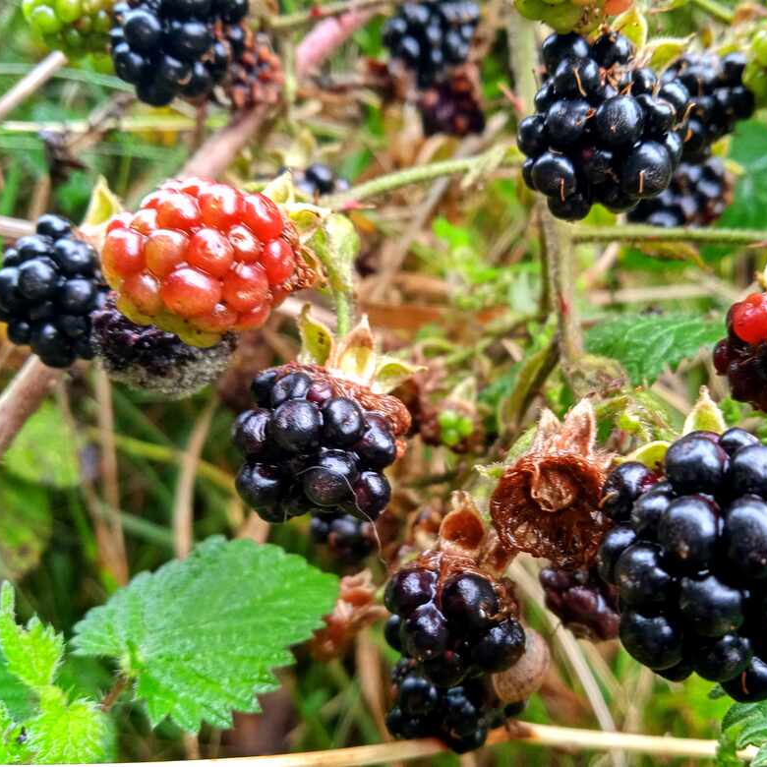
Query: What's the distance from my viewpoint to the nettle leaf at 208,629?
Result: Depth: 14.1 centimeters.
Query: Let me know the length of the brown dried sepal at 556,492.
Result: Best guess, 1.5 centimeters.
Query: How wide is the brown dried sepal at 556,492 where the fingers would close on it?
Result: Looks like 1.0 centimeters.
